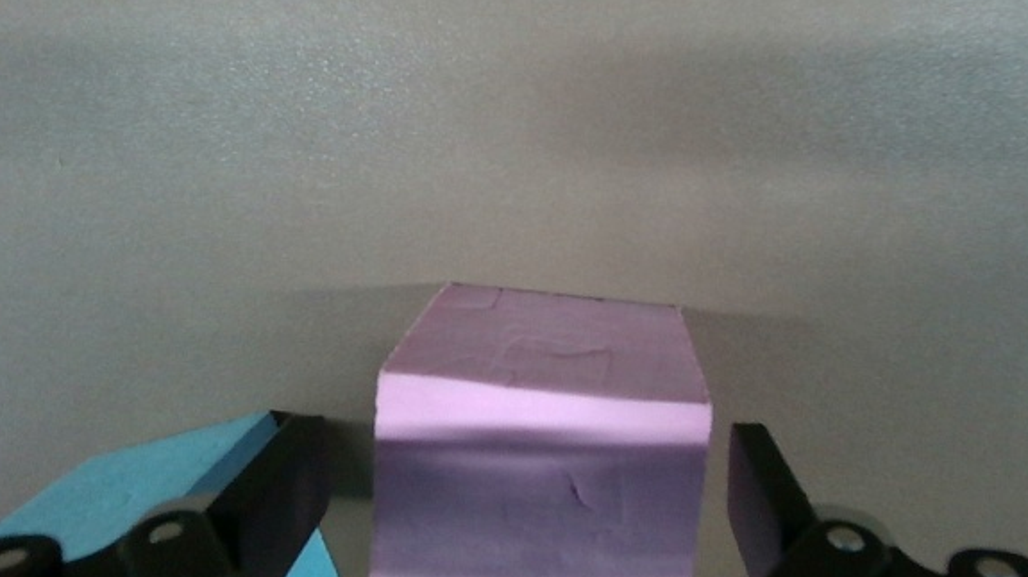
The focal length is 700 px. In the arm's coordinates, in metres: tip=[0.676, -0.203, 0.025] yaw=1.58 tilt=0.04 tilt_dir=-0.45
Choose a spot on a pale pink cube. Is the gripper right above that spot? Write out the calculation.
Pale pink cube: pixel (540, 468)
Going straight down, the gripper lands at: (528, 458)
Offset right in the image ≈ 0.005 m
Offset up in the image ≈ 0.014 m
Image right, in the arm's axes = (cos(yaw), sin(yaw)) = (cos(1.58), sin(1.58)) = (-0.009, 1.000)
Image up, in the arm's axes = (-sin(yaw), cos(yaw)) = (-1.000, -0.009)
Move = offset right × image right + offset up × image up = 0.005 × (-0.009, 1.000) + 0.014 × (-1.000, -0.009) = (-0.014, 0.005) m
Goal = tip + move = (0.676, -0.203) + (-0.014, 0.005) = (0.662, -0.198) m
Length of the move = √((-0.014)² + 0.005²) = 0.015 m
Lined up (within 0.02 m)? 0.015 < 0.02, so yes
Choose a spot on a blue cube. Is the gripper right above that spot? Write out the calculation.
Blue cube: pixel (156, 483)
Going straight down, the gripper lands at: (528, 458)
Offset right in the image ≈ -0.091 m
Offset up in the image ≈ -0.006 m
Image right, in the arm's axes = (cos(yaw), sin(yaw)) = (cos(1.58), sin(1.58)) = (-0.009, 1.000)
Image up, in the arm's axes = (-sin(yaw), cos(yaw)) = (-1.000, -0.009)
Move = offset right × image right + offset up × image up = -0.091 × (-0.009, 1.000) + (-0.006) × (-1.000, -0.009) = (0.007, -0.091) m
Goal = tip + move = (0.676, -0.203) + (0.007, -0.091) = (0.683, -0.294) m
Length of the move = √(0.007² + (-0.091)²) = 0.091 m
Lined up (within 0.02 m)? 0.091 ≥ 0.02, so no
